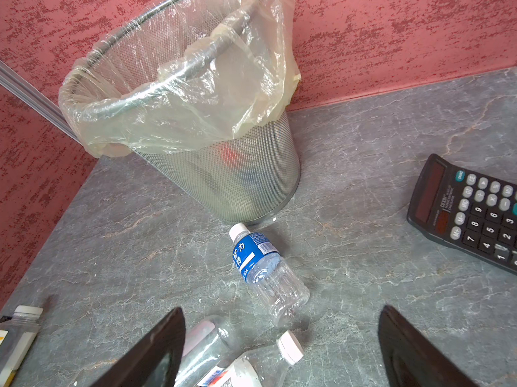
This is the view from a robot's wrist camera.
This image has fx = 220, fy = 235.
Question: Is the black calculator at (474, 213) found on the right side of the jaws from the camera's view? (yes/no)
Answer: Yes.

Question: What's the approach-axis offset to the black calculator at (474, 213) from the fingertips?
Answer: The forward distance from the fingertips along the gripper's axis to the black calculator at (474, 213) is 7.6 inches.

